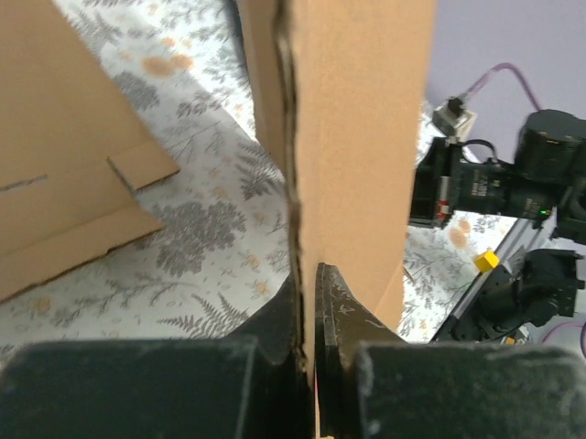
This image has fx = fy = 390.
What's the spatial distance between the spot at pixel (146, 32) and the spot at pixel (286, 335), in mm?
604
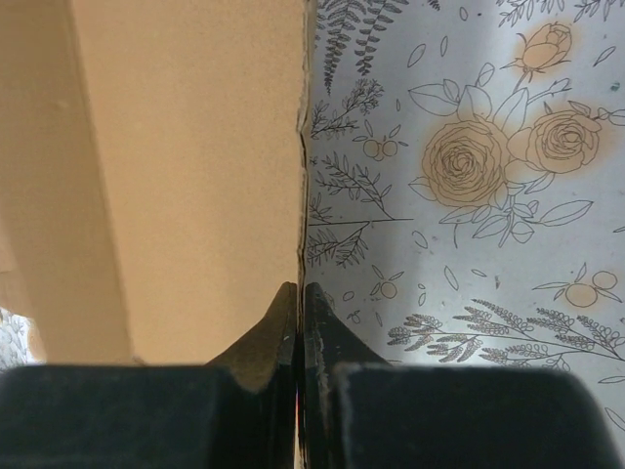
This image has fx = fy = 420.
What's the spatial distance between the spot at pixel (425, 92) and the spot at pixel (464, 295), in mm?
102
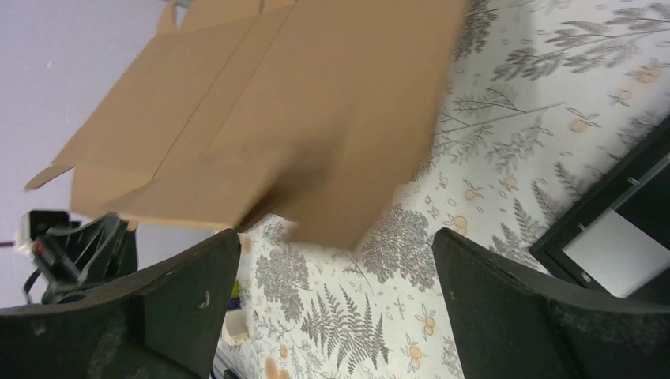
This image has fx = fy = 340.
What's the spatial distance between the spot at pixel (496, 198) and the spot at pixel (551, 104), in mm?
75
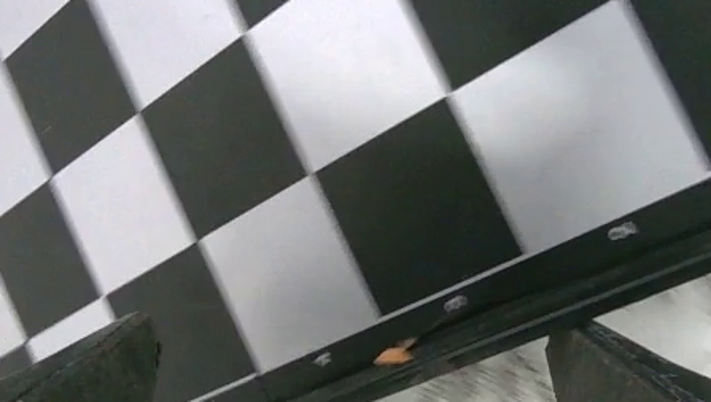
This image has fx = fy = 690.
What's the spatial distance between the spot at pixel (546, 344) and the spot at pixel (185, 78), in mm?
105
